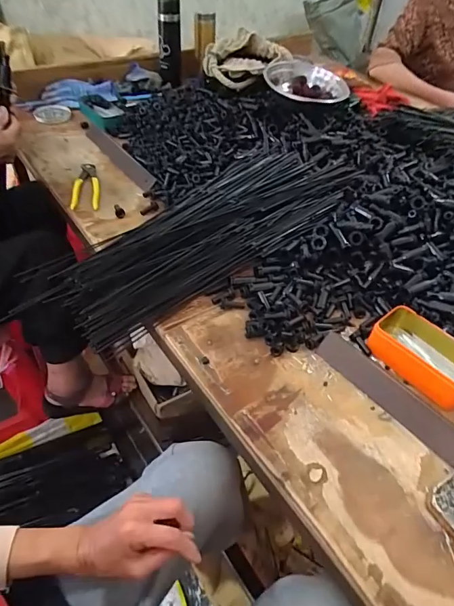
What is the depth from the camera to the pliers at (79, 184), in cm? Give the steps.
Edge pixels: (81, 165), (77, 207)
Real span across the line of sight ≈ 8.9 cm
Span in the image = √((81 - 77)² + (207 - 165)²) = 42 px
Focal length ≈ 410 px
Depth = focal length · real span / span in the image = 410 · 8.9 / 42 = 86.9 cm
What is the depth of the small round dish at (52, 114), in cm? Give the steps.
Edge pixels: (32, 115), (72, 113)
Real span across the line of sight ≈ 10.4 cm
Span in the image = √((72 - 32)² + (115 - 113)²) = 40 px
Depth = focal length · real span / span in the image = 410 · 10.4 / 40 = 106.6 cm
